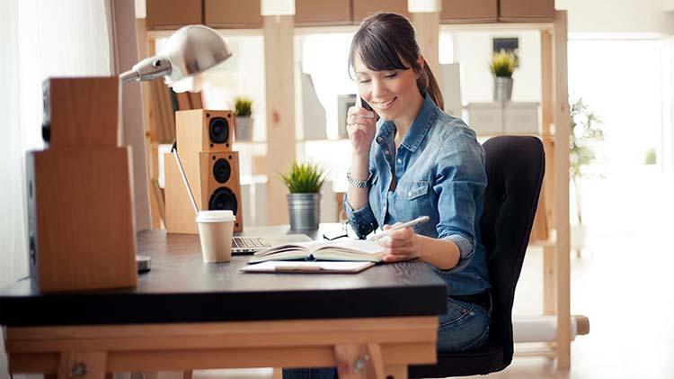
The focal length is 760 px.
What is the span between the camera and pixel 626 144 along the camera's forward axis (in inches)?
361

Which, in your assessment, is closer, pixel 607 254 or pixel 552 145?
pixel 552 145

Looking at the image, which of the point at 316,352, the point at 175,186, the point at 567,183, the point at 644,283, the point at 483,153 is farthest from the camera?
the point at 644,283

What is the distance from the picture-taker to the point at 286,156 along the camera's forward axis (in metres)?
3.49

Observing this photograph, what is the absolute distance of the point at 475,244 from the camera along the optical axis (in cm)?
180

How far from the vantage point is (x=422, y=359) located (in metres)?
1.24

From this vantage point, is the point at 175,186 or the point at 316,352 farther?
the point at 175,186

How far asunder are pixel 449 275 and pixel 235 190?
2.98 ft

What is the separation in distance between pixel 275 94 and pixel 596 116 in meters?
5.64

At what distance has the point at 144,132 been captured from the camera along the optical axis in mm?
3072

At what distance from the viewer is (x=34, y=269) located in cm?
129

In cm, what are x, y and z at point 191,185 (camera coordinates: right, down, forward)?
(-47, -1, 245)

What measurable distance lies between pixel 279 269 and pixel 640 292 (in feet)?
16.0

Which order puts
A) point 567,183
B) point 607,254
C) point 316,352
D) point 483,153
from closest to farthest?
point 316,352, point 483,153, point 567,183, point 607,254

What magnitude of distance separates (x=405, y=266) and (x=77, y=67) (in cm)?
158

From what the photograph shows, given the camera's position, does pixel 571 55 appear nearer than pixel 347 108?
No

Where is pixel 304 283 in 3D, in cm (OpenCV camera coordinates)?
(-5, 16, 127)

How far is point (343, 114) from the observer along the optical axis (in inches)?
142

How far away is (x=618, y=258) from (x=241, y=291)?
695 cm

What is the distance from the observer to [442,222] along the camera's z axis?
1713 mm

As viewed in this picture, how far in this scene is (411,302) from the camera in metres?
1.21

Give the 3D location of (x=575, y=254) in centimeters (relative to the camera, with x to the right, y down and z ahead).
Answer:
(247, 67, 782)

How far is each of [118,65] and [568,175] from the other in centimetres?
201
